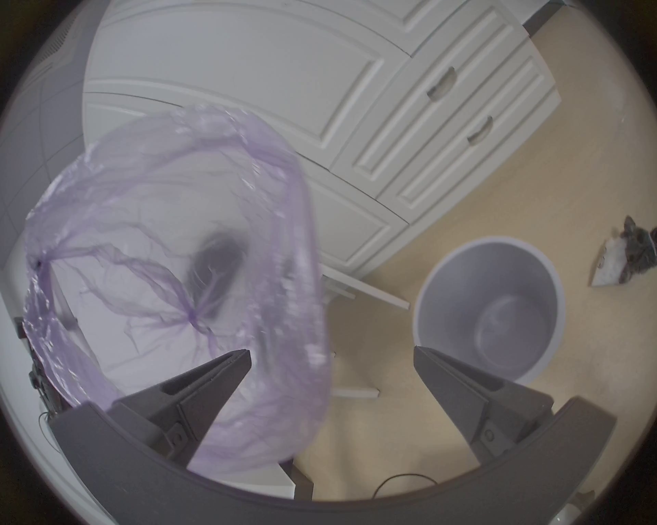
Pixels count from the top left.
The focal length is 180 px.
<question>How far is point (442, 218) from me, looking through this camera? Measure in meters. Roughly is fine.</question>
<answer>0.59m</answer>
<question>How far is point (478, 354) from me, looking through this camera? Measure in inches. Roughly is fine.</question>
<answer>12in</answer>
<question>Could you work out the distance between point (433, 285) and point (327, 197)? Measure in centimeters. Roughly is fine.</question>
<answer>45cm</answer>
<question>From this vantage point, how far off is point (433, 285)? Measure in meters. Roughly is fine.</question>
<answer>0.29m</answer>
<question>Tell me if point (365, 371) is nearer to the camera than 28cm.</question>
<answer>no</answer>
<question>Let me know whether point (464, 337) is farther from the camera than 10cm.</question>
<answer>yes</answer>
